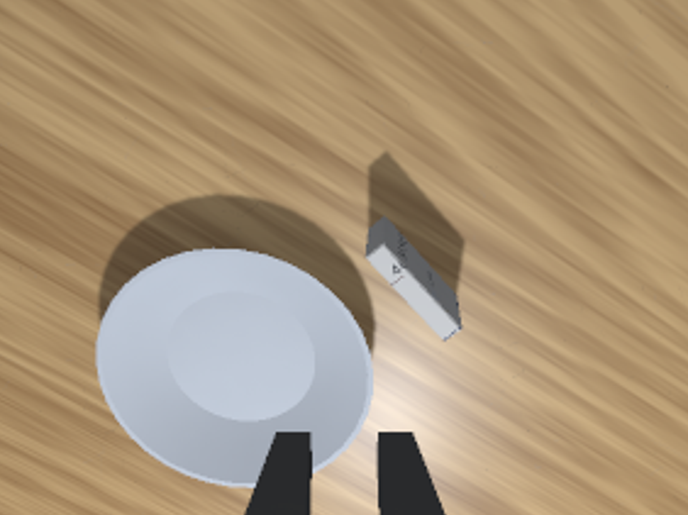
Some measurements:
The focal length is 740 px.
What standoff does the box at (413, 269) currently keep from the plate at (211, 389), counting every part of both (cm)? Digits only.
2.9
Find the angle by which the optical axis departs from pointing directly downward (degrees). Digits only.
23
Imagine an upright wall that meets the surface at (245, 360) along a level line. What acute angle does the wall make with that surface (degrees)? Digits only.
90
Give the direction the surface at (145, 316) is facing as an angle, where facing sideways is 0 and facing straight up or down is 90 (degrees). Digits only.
56
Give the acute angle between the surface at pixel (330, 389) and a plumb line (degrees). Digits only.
58
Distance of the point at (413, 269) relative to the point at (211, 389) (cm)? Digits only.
14.4
